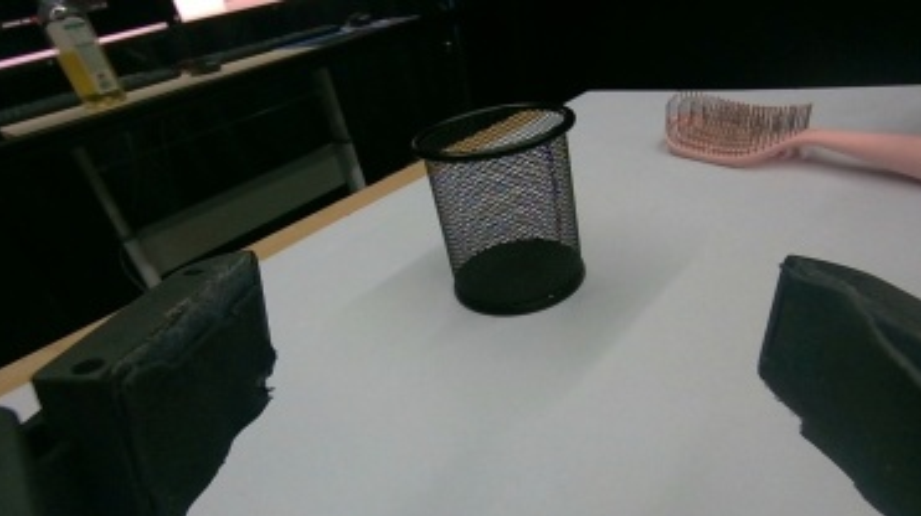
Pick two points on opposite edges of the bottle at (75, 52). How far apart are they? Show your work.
Physical size ≈ 8.0 cm
Edges: (60, 59), (99, 42)
Size in pixels = √((99 − 60)² + (59 − 42)²) = 43 px
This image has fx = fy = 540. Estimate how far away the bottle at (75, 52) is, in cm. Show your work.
Depth = focal length × physical size / size in pixels = 540 × 8.0 / 43 = 100.5 cm
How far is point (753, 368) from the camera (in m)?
0.24
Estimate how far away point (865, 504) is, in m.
0.18
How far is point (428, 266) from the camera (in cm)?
38.8
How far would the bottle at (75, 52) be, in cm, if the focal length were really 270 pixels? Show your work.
Depth = focal length × physical size / size in pixels = 270 × 8.0 / 43 = 50.2 cm
